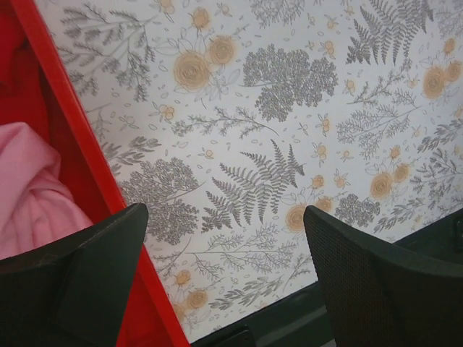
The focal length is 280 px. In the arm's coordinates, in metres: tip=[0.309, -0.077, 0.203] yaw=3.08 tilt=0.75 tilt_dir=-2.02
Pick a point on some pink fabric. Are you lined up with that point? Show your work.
Pink fabric: at (39, 212)
Where the gripper would land if it went straight down: (170, 161)
Offset right in the picture ≈ -0.123 m
Offset up in the picture ≈ -0.033 m
Picture right, in the arm's axes = (cos(yaw), sin(yaw)) = (cos(3.08), sin(3.08)) = (-0.998, 0.062)
Picture up, in the arm's axes = (-sin(yaw), cos(yaw)) = (-0.062, -0.998)
Move = offset right × picture right + offset up × picture up = -0.123 × (-0.998, 0.062) + (-0.033) × (-0.062, -0.998) = (0.125, 0.025) m
New position = tip + move = (0.309, -0.077) + (0.125, 0.025) = (0.434, -0.052) m
Distance to move = √(0.125² + 0.025²) = 0.127 m
Lined up (within 0.02 m)? 0.127 ≥ 0.02, so no
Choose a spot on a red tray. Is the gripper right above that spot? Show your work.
Red tray: at (150, 324)
Where the gripper would land if it went straight down: (170, 161)
Offset right in the picture ≈ -0.034 m
Offset up in the picture ≈ -0.192 m
Picture right, in the arm's axes = (cos(yaw), sin(yaw)) = (cos(3.08), sin(3.08)) = (-0.998, 0.062)
Picture up, in the arm's axes = (-sin(yaw), cos(yaw)) = (-0.062, -0.998)
Move = offset right × picture right + offset up × picture up = -0.034 × (-0.998, 0.062) + (-0.192) × (-0.062, -0.998) = (0.046, 0.190) m
New position = tip + move = (0.309, -0.077) + (0.046, 0.190) = (0.355, 0.113) m
Distance to move = √(0.046² + 0.190²) = 0.195 m
Lined up (within 0.02 m)? 0.195 ≥ 0.02, so no
